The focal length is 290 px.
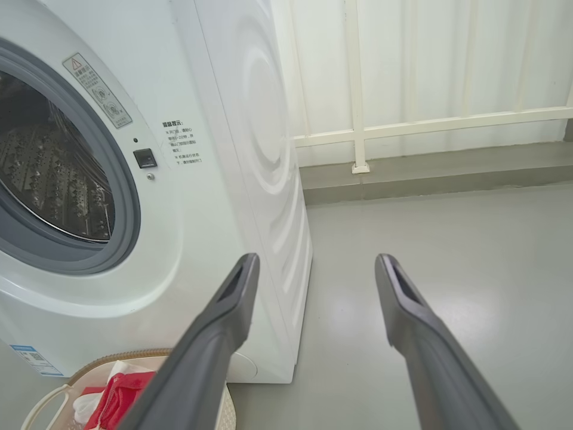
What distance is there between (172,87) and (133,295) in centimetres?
34.4

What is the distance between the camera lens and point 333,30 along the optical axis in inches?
39.21

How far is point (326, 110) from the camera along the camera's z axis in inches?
44.69

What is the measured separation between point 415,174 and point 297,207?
0.615 metres

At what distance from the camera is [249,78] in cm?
42.1

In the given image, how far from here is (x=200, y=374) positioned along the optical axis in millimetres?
64

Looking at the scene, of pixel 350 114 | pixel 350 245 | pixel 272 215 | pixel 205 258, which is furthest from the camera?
pixel 350 114

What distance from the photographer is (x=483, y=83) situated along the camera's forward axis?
1007 mm

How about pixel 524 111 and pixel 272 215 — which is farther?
pixel 524 111

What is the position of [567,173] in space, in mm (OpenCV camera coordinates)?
(948, -140, 912)

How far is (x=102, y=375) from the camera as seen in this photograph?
1.696 feet

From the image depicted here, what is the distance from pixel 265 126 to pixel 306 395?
476mm

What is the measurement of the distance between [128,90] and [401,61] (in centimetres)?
101.7

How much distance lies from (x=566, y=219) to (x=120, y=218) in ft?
3.523

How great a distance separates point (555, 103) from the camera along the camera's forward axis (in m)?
0.983

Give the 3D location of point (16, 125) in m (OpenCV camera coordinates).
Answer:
(-0.492, -0.163, 0.550)

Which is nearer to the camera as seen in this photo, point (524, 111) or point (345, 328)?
point (345, 328)

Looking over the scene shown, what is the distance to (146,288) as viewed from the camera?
0.467 metres

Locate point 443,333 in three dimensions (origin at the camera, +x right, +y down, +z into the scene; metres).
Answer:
(0.038, 0.029, 0.070)

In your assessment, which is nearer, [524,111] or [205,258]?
[205,258]

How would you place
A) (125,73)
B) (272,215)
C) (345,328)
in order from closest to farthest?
1. (125,73)
2. (272,215)
3. (345,328)

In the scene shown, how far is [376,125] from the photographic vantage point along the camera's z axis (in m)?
1.145

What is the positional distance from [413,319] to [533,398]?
1.883 ft
